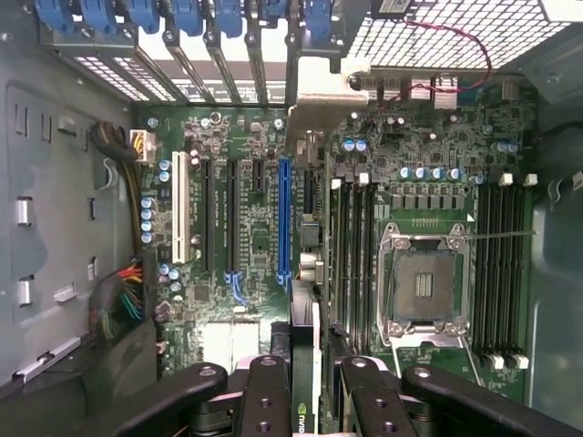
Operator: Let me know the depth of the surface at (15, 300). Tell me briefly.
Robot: Looks like 16.4 centimeters.
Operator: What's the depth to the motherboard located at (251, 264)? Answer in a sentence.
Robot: The depth is 29.2 centimeters.
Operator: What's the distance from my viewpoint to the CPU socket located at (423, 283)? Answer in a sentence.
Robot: I'd say 29.5 centimeters.
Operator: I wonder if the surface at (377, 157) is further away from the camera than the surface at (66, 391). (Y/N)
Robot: Y
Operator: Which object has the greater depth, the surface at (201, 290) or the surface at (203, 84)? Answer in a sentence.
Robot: The surface at (201, 290) lies farther out.
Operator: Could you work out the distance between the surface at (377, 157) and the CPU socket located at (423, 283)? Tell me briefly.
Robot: Best guess: 11.0 centimeters.
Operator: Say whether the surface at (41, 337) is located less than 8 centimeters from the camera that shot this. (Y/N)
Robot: N
